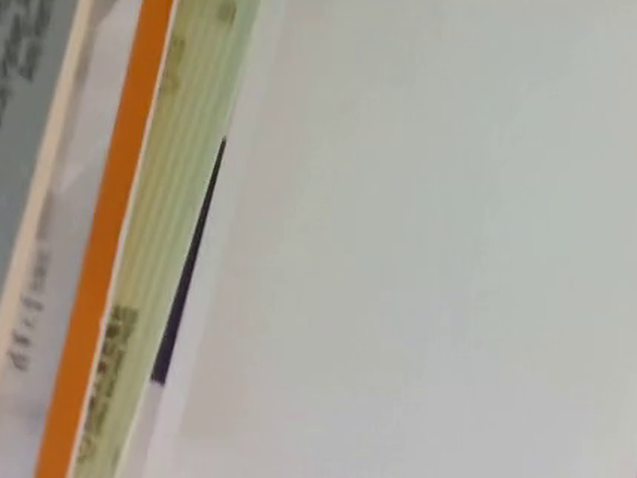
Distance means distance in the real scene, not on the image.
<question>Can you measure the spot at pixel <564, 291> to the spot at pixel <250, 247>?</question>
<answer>13.1 cm</answer>
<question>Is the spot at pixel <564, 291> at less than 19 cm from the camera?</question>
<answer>no</answer>
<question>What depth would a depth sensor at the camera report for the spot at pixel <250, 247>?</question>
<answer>35.8 cm</answer>
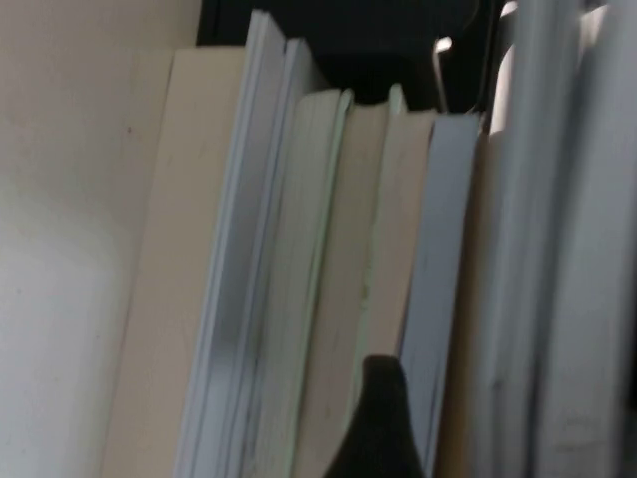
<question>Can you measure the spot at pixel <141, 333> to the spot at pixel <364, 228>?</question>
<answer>7.9 cm</answer>
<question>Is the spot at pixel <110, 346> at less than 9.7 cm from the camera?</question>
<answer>no</answer>
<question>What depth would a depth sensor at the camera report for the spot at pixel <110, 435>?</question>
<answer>19.4 cm</answer>
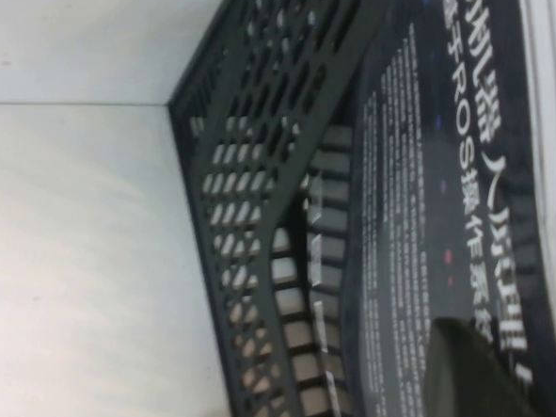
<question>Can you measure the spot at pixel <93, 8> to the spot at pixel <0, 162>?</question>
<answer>13.5 cm</answer>
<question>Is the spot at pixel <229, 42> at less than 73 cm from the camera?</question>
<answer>yes</answer>
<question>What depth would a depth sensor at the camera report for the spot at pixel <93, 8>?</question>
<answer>34.1 cm</answer>
